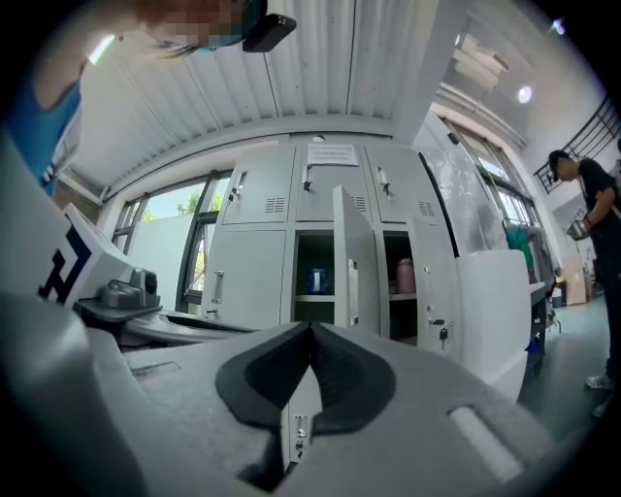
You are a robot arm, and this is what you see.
Prompt: Is a pink bottle visible?
Response: yep

Prompt: Of the two, the blue cup and the spot at pixel 303,158, which is closest to the camera? Reply in plain English.
Response: The blue cup is closest.

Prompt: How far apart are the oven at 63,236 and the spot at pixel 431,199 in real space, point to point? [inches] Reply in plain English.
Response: I don't see the oven anywhere in the frame.

